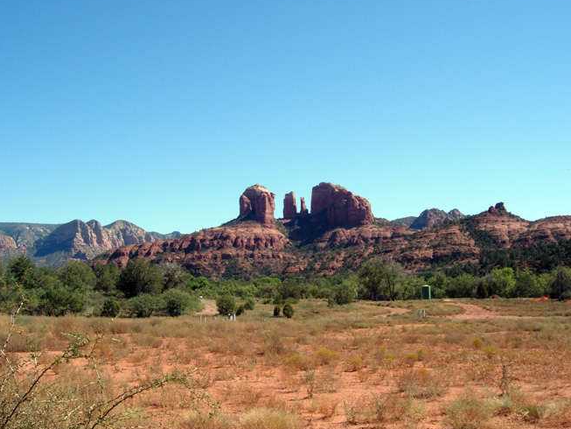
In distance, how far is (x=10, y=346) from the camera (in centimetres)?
1368

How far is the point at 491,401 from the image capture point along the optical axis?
8.17 m

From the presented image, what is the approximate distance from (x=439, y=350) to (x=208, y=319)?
1848cm

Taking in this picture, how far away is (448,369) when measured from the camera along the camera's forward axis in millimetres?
12247

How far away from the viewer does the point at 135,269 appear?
155ft

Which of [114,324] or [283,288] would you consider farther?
[283,288]

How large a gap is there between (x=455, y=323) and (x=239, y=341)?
1535 centimetres

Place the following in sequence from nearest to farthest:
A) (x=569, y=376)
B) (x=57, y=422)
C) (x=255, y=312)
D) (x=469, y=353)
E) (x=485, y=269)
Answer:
(x=57, y=422), (x=569, y=376), (x=469, y=353), (x=255, y=312), (x=485, y=269)

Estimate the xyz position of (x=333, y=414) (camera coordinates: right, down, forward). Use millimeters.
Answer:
(872, 3644, 8274)

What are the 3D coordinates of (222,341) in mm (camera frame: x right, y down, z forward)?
(-2538, 5093, 18146)

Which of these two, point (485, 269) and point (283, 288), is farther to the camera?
point (485, 269)

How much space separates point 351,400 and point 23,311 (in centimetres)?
2886

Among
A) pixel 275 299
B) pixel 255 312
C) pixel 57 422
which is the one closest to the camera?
pixel 57 422

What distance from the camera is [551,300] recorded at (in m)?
49.8

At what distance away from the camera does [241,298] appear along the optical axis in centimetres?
6202

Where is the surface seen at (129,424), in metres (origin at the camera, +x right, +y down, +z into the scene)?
(-2.30, 3.10, 6.67)

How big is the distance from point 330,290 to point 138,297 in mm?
32482

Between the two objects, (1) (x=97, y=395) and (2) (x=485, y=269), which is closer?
(1) (x=97, y=395)

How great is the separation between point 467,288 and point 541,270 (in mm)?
19078

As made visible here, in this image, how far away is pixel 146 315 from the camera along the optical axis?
3279 centimetres

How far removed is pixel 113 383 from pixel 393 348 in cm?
1038

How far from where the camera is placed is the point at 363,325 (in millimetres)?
26554

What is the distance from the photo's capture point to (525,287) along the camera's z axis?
59845mm
